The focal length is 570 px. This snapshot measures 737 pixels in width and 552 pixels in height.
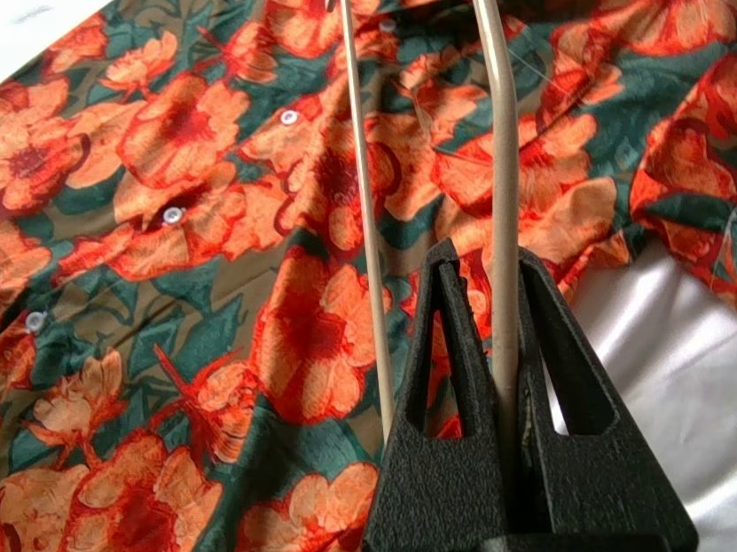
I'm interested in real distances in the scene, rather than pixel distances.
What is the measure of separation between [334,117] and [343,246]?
9.6 centimetres

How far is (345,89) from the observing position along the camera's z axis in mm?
403

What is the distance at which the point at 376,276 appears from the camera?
0.323 metres

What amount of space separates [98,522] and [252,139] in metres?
0.260

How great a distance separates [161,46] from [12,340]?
0.261m

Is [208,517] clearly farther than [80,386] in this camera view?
No

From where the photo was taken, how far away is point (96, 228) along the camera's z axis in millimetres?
433

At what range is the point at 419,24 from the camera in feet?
1.389

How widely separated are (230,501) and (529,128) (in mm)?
278

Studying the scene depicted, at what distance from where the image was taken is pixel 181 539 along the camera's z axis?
0.308 metres

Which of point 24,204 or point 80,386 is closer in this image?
point 80,386

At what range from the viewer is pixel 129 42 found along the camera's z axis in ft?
1.671

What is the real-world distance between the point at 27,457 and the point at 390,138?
29.4 centimetres

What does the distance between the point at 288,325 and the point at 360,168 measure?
0.358 feet

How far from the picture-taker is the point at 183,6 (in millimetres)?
511

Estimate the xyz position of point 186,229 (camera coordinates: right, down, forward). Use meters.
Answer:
(-0.120, -0.031, 0.403)

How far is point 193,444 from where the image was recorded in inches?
12.81

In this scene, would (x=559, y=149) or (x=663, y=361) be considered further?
(x=559, y=149)

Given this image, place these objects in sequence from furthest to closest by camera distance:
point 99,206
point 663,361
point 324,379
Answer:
point 99,206, point 324,379, point 663,361

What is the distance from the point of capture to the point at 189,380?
342 millimetres

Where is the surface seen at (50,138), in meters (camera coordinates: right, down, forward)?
(-0.248, -0.109, 0.484)

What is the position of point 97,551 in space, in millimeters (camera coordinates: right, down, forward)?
(-144, 149, 325)

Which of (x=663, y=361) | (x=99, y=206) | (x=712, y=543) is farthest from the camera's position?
(x=99, y=206)
